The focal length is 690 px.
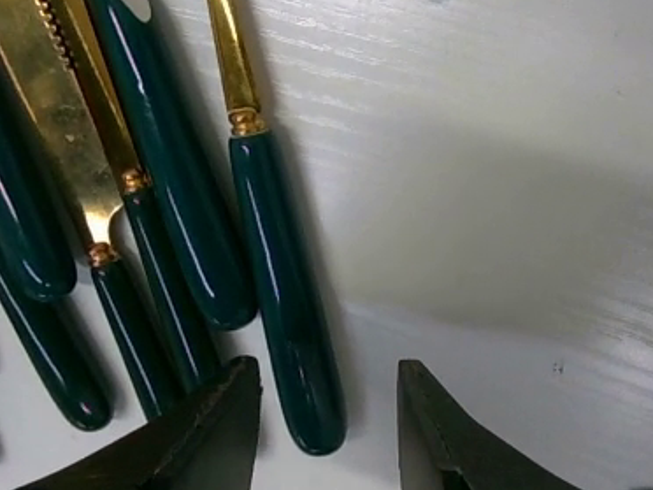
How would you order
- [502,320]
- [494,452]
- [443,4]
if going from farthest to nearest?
[502,320] > [443,4] > [494,452]

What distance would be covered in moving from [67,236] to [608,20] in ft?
0.435

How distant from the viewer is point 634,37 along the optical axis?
128 mm

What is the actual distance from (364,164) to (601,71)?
5.1cm

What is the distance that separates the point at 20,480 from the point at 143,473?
163 mm

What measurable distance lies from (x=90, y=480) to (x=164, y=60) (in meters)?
0.095

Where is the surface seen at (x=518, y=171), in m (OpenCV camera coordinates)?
(0.040, -0.015, 0.143)

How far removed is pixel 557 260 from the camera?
14.8cm

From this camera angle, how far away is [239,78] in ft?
0.481

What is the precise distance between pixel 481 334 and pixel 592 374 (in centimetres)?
2.7

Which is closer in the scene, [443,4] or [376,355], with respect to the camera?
[443,4]

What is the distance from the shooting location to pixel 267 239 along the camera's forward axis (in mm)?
155

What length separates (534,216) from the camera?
0.146 meters

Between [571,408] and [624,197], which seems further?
[571,408]

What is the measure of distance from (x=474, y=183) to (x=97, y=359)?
4.47 inches

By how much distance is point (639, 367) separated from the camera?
152 mm

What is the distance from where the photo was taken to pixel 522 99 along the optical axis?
13.7cm

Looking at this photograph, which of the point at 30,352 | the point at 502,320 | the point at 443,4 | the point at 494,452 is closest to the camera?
the point at 494,452

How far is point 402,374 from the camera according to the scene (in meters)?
0.129

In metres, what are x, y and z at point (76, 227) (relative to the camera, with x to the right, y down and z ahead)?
(-0.061, -0.004, 0.172)

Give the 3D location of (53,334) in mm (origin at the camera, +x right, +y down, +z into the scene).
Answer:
(-72, 24, 182)

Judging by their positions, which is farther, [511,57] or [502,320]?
[502,320]

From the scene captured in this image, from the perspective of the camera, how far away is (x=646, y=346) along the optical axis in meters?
0.150
